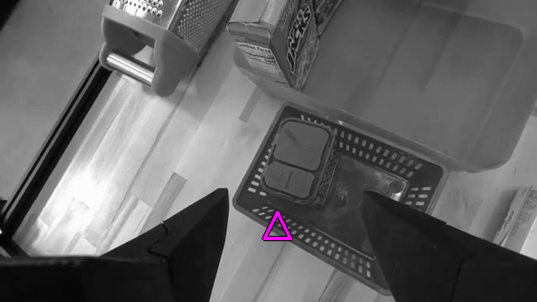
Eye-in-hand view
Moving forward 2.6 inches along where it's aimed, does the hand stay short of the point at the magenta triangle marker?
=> yes
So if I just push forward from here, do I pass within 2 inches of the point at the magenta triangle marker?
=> no
